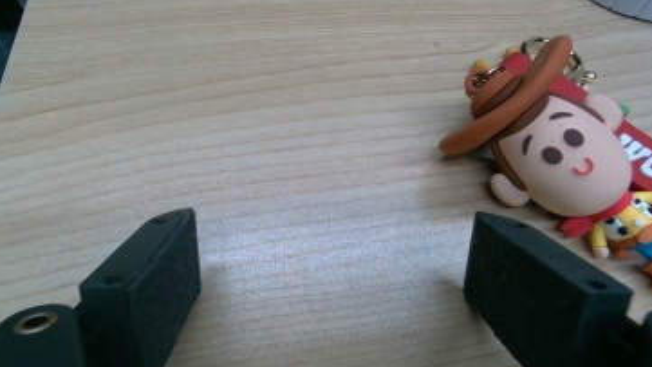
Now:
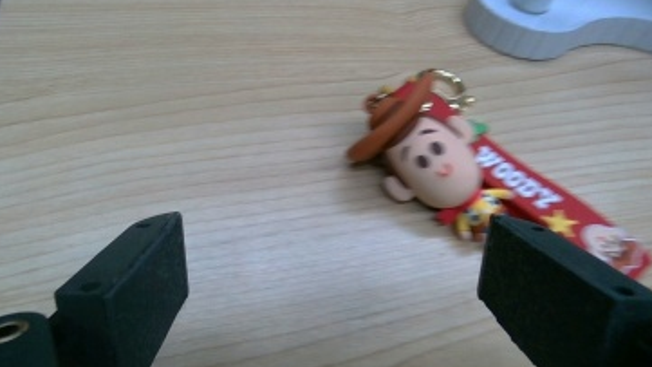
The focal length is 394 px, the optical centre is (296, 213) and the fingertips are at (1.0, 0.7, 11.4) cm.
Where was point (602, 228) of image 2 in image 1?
out of view
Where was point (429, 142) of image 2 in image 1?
[561, 129]
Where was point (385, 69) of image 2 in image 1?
[477, 40]
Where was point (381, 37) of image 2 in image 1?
[470, 1]
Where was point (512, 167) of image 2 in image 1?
out of view
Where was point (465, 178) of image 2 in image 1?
[611, 177]
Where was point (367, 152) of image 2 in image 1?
[472, 143]
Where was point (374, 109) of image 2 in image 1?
[479, 88]
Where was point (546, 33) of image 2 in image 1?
out of view
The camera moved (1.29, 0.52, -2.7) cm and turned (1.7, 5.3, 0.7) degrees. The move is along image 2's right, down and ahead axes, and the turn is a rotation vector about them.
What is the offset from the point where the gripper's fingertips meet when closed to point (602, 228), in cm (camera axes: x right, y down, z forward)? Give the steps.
Match in image 1: out of view, so can't triangulate
Estimated depth ≈ 13.2 cm
Right of the camera = (x − centre x) × depth / focal length = (602 − 296) × 13.2 / 394 = 10.3 cm
Down from the camera = (y − centre y) × depth / focal length = (228 − 213) × 13.2 / 394 = 0.5 cm
From the fingertips = (right, down, depth) − fingertips = (10.3, 0.5, 13.2) − (1.0, 0.7, 11.4) = (9.3, -0.2, 1.8) cm
Between the fingers? no
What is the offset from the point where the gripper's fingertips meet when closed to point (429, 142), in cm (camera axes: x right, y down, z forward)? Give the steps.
Match in image 1: (561, 129)
Lens distortion: small
With the camera's turn undone = (561, 129) rotated by (-1.7, -5.3, -0.7) degrees = (509, 143)
Parallax in x = 509 − 429 = 80 px
Pixels from centre = 509 − 296 = 213 px
Depth = (focal length × move right − pixels from centre × move ahead) / parallax = (394 × 1.29 − 213 × (-2.7)) / 80 = (508.26 − (-575.1)) / 80 = 1083.36 / 80 = 13.5 cm
Right of the camera = (x − centre x) × depth / focal length = (429 − 296) × 13.5 / 394 = 4.6 cm
Down from the camera = (y − centre y) × depth / focal length = (142 − 213) × 13.5 / 394 = -2.4 cm
From the fingertips = (right, down, depth) − fingertips = (4.6, -2.4, 13.5) − (1.0, 0.7, 11.4) = (3.6, -3.1, 2.1) cm
Between the fingers? no
